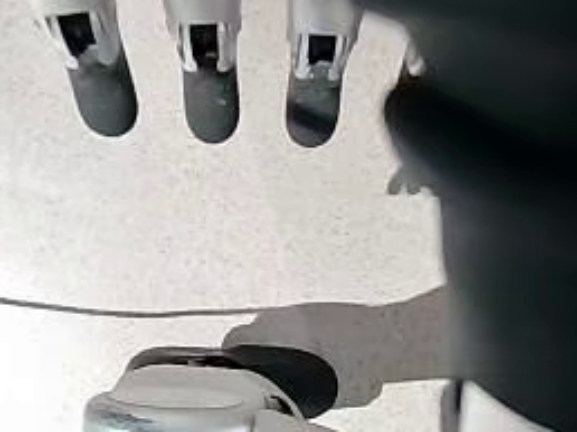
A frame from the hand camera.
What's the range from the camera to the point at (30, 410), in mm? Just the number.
581
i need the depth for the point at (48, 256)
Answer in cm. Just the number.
59.8
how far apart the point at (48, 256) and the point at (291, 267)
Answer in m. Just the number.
0.221
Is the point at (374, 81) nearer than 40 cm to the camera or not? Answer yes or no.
No.
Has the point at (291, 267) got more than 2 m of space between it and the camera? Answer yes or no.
No.
